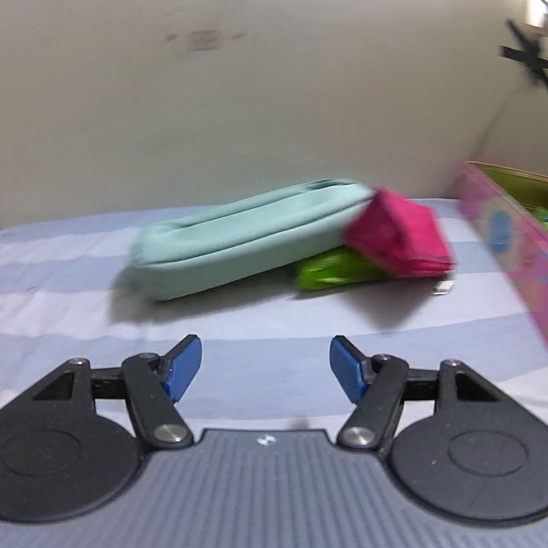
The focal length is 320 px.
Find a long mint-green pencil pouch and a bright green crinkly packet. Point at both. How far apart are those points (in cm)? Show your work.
Long mint-green pencil pouch: at (238, 245), depth ~ 23.7 cm
Bright green crinkly packet: at (332, 271), depth ~ 25.6 cm
Offset across the image ~ 7.7 cm
Depth offset = 25.6 - 23.7 = 1.9 cm
Total distance = sqrt(offset across the image**2 + depth offset**2) = sqrt(7.7**2 + 1.9**2) = 7.9 cm
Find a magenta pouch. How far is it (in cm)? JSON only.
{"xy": [396, 236], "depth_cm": 21.9}
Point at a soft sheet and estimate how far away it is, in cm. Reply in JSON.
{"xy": [37, 300], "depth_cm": 26.0}
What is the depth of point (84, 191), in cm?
38.9
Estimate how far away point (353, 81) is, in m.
0.333
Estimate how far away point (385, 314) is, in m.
0.236
